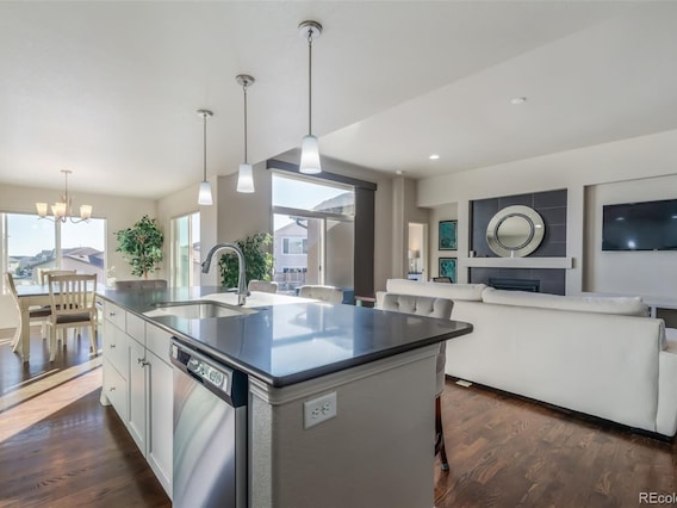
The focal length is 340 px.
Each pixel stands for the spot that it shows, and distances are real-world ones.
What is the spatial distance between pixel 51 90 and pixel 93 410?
8.09ft

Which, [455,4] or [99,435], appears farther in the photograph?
[99,435]

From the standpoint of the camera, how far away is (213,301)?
93.2 inches

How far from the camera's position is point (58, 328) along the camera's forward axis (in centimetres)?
407

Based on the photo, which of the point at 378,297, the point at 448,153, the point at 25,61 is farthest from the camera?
the point at 448,153

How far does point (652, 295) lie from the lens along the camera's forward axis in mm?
4946

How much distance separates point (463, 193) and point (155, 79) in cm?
582

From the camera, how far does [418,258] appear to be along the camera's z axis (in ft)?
27.4

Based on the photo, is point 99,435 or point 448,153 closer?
point 99,435

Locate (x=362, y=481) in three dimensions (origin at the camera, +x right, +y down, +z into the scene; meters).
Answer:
(0.08, 0.77, 1.17)

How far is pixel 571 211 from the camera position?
18.3 ft

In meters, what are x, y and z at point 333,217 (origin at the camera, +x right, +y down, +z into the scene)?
(-0.10, -0.69, 6.57)

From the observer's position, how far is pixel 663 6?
88.8 inches

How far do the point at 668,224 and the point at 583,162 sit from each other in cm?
139

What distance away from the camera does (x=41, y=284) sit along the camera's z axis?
5303mm

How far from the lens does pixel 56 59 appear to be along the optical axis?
216cm

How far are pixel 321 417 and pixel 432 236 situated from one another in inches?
293

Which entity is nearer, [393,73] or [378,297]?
[393,73]

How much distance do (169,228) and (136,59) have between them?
5218 mm

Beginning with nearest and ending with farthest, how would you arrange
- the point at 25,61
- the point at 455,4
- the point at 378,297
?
the point at 455,4 → the point at 25,61 → the point at 378,297

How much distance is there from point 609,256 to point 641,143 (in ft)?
5.44

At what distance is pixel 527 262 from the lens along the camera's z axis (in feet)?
19.7

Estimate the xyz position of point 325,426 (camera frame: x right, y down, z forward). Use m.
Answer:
(-0.04, 0.53, 1.05)
